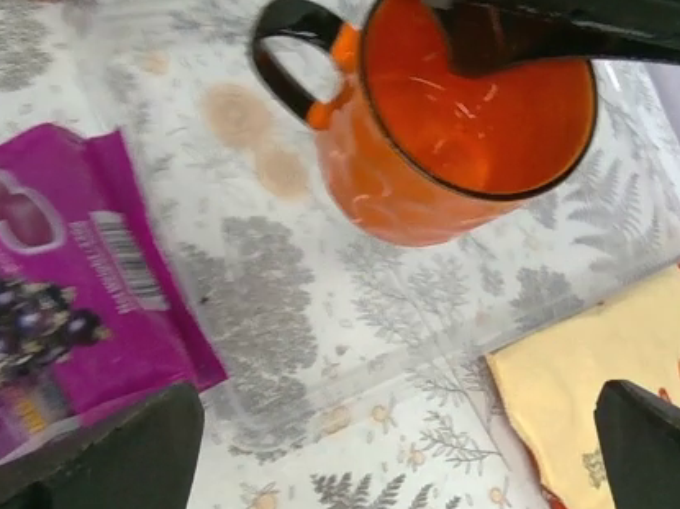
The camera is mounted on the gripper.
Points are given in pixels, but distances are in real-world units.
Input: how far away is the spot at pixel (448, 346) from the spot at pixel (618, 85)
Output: 0.288 meters
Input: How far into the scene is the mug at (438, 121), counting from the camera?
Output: 0.300 meters
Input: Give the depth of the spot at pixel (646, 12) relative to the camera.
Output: 0.193 meters
